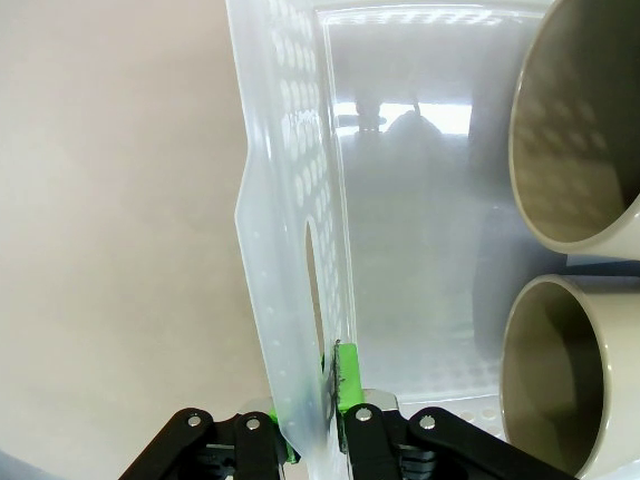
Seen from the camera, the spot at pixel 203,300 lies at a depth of 192mm.
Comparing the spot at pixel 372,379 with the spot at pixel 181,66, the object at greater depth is the spot at pixel 372,379.
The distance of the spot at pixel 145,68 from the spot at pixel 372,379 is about 188mm.
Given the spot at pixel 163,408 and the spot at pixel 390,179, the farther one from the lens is the spot at pixel 163,408.
